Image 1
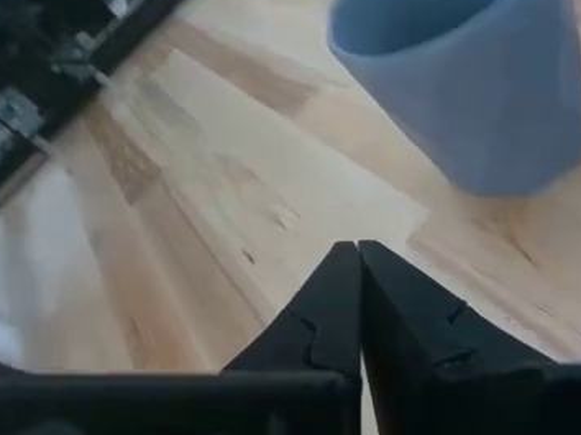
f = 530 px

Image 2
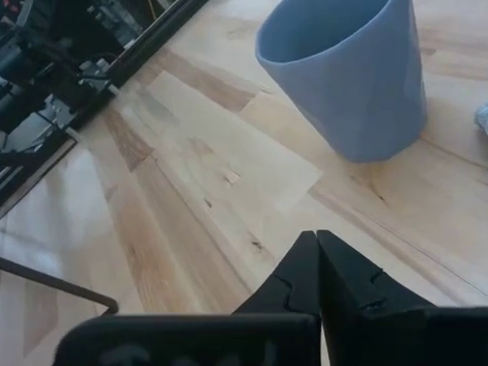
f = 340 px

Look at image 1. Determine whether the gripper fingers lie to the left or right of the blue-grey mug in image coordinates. Left
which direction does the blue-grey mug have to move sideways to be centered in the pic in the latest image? Left
